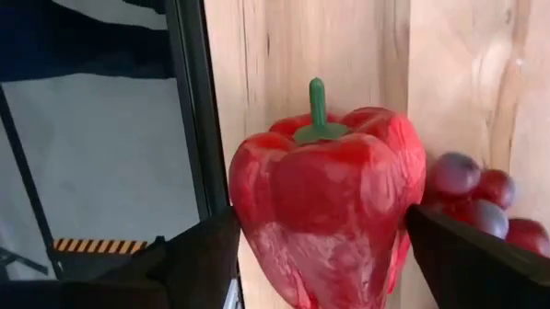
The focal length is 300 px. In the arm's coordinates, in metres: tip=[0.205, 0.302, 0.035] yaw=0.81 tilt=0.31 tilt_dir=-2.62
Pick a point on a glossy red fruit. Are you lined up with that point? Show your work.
Glossy red fruit: at (494, 189)
Where the gripper would land: (330, 215)
Offset right in the image ≈ 0.062 m
Offset up in the image ≈ 0.005 m
Image right, in the arm's axes = (cos(yaw), sin(yaw)) = (cos(0.81), sin(0.81)) = (0.689, 0.724)
Image up, in the arm's axes = (-sin(yaw), cos(yaw)) = (-0.724, 0.689)
Move = offset right · image right + offset up · image up = 0.062 · (0.689, 0.724) + 0.005 · (-0.724, 0.689) = (0.039, 0.048) m
Target = tip + move = (0.205, 0.302) + (0.039, 0.048) = (0.244, 0.350) m
Distance to move = √(0.039² + 0.048²) = 0.062 m
Lined up (within 0.02 m)? 0.062 ≥ 0.02, so no
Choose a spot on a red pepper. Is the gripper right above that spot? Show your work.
Red pepper: at (328, 173)
Where the gripper would land: (330, 215)
Offset right in the image ≈ 0.003 m
Offset up in the image ≈ 0.022 m
Image right, in the arm's axes = (cos(yaw), sin(yaw)) = (cos(0.81), sin(0.81)) = (0.689, 0.724)
Image up, in the arm's axes = (-sin(yaw), cos(yaw)) = (-0.724, 0.689)
Move = offset right · image right + offset up · image up = 0.003 · (0.689, 0.724) + 0.022 · (-0.724, 0.689) = (-0.014, 0.017) m
Target = tip + move = (0.205, 0.302) + (-0.014, 0.017) = (0.191, 0.319) m
Distance to move = √((-0.014)² + 0.017²) = 0.022 m
Lined up (within 0.02 m)? 0.022 ≥ 0.02, so no
